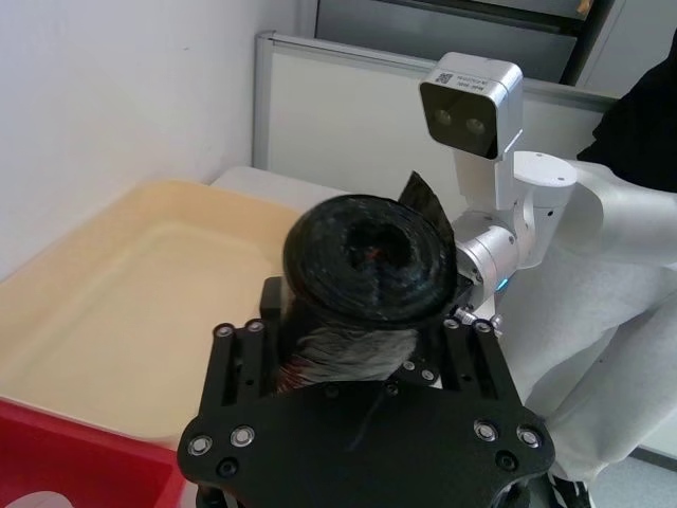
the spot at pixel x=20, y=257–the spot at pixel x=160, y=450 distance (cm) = 26.9
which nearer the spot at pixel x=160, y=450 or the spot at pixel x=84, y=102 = spot at pixel x=160, y=450
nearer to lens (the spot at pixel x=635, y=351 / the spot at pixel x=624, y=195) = spot at pixel x=624, y=195
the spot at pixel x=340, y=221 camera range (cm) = 12.5
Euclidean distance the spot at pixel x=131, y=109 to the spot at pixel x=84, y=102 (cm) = 8.2
